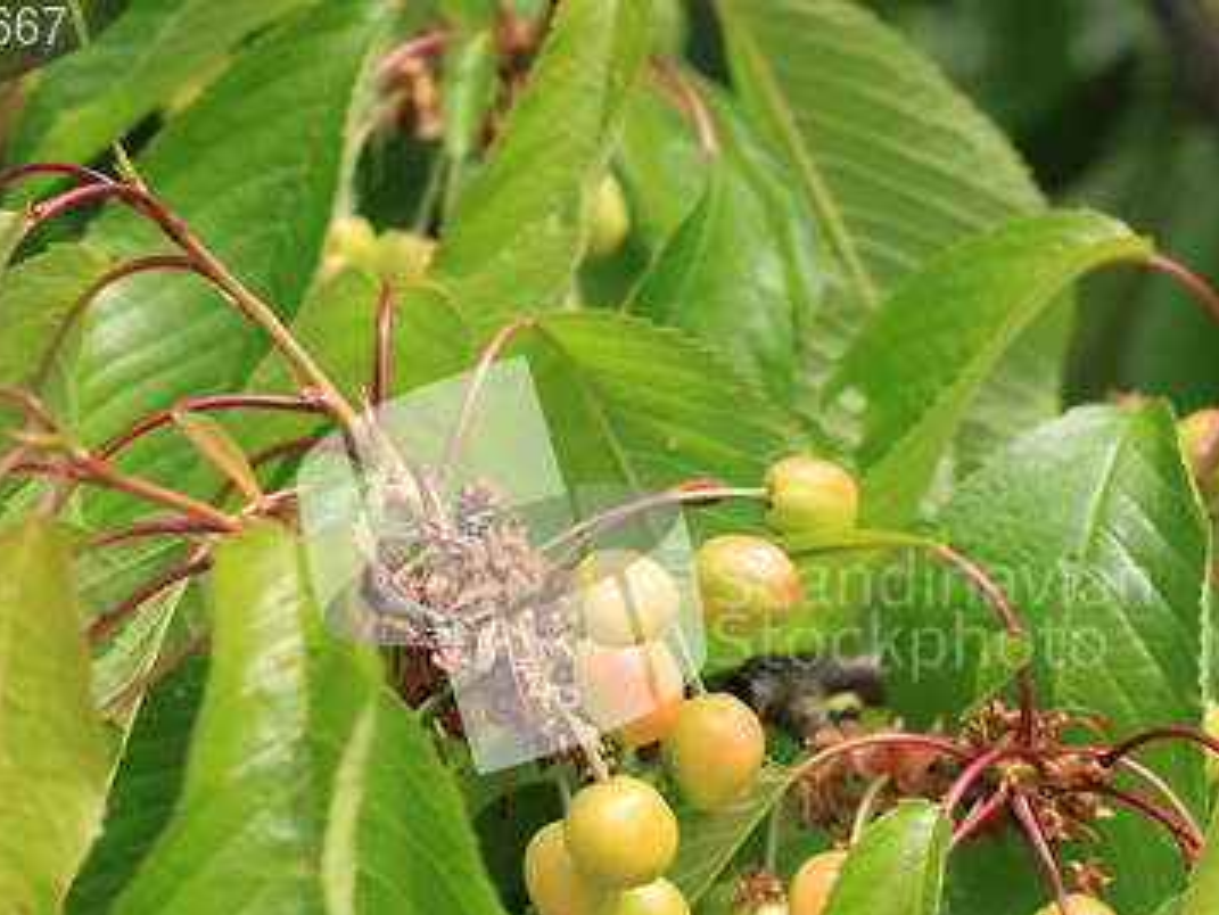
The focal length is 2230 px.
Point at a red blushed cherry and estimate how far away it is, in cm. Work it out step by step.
Pixel: (629, 687)
Opposite edges: (575, 657), (674, 718)
Span in the image = √((674 − 575)² + (718 − 657)²) = 116 px
Physical span ≈ 1.5 cm
Distance from the camera = focal length × physical span ÷ span in the image = 2230 × 1.5 ÷ 116 = 28.8 cm
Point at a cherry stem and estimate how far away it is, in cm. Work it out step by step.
Pixel: (223, 285)
Opposite edges: (87, 186), (360, 421)
Span in the image = √((360 − 87)² + (421 − 186)²) = 360 px
Physical span ≈ 4.9 cm
Distance from the camera = focal length × physical span ÷ span in the image = 2230 × 4.9 ÷ 360 = 30.4 cm
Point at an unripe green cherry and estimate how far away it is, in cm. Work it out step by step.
Pixel: (715, 752)
Opposite edges: (705, 810), (722, 694)
Span in the image = √((722 − 705)² + (810 − 694)²) = 117 px
Physical span ≈ 1.6 cm
Distance from the camera = focal length × physical span ÷ span in the image = 2230 × 1.6 ÷ 117 = 30.5 cm
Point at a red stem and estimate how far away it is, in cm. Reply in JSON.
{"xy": [1063, 909], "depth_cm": 31.2}
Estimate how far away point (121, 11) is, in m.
0.452
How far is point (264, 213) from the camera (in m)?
0.382
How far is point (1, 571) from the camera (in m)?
0.242
